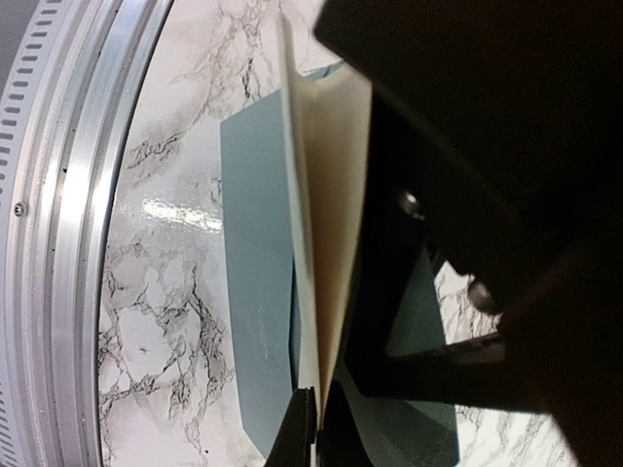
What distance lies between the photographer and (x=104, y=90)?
0.648 feet

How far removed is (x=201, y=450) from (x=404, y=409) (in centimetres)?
22.3

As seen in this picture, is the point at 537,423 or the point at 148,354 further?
the point at 537,423

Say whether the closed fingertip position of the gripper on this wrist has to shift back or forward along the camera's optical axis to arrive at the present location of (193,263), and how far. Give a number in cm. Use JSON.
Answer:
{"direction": "forward", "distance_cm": 12.4}

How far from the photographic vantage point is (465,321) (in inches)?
10.29

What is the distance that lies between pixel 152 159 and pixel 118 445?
23.4 centimetres

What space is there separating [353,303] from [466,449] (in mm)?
331

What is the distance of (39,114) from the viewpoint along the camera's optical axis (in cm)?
18.8

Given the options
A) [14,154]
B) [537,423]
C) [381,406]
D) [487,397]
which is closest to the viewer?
[487,397]

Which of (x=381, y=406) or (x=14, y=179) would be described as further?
(x=14, y=179)

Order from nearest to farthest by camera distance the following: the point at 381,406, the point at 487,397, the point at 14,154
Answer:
1. the point at 487,397
2. the point at 381,406
3. the point at 14,154

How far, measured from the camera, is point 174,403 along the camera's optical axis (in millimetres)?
220

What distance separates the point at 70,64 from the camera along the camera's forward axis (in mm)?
189

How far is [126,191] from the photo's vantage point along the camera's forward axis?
0.205 meters

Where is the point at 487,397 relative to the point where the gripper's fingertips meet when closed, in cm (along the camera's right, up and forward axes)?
(3.0, 2.4, -4.7)

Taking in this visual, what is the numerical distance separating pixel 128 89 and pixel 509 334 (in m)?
0.249

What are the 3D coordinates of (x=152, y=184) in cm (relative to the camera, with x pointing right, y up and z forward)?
(-10.1, 3.1, 20.8)

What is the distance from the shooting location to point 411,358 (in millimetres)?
72

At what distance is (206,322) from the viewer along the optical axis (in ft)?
0.726

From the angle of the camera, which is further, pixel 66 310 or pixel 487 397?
pixel 66 310

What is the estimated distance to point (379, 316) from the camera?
8.4 cm

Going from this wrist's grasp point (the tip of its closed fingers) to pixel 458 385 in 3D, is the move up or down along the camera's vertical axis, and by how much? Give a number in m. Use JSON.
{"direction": "up", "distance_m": 0.023}

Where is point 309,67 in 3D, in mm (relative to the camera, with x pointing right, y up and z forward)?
(4, 117, 222)

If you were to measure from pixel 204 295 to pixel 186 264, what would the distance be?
2.5cm

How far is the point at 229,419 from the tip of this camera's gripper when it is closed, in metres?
0.175

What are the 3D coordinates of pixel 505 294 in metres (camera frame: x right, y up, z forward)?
(0.027, -0.008, 0.039)

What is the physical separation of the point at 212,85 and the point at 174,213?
3.61 inches
